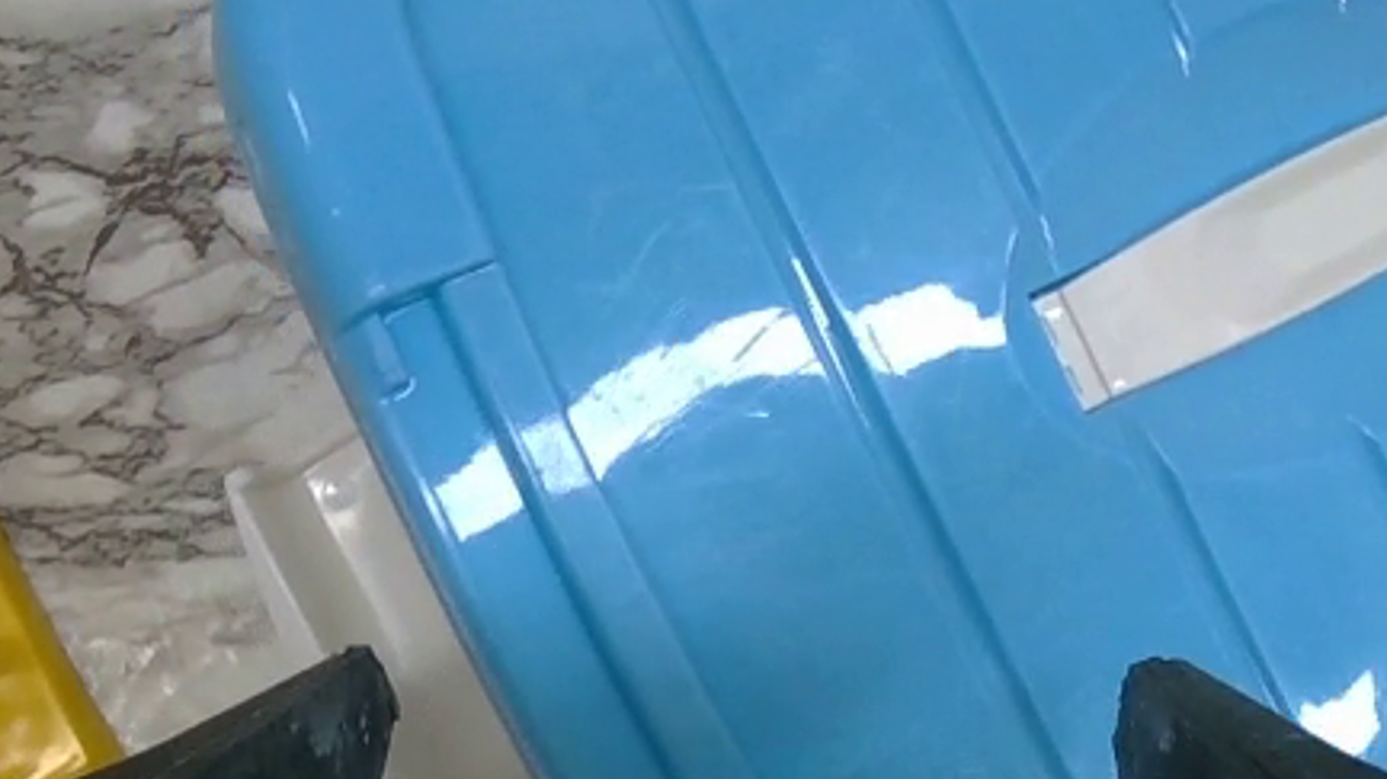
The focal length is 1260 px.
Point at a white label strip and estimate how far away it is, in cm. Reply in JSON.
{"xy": [1382, 193], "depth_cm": 22.8}
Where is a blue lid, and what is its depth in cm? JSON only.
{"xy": [706, 100], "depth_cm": 18.1}
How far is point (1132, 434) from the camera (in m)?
0.20
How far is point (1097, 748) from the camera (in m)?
0.19
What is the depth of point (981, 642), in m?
0.19
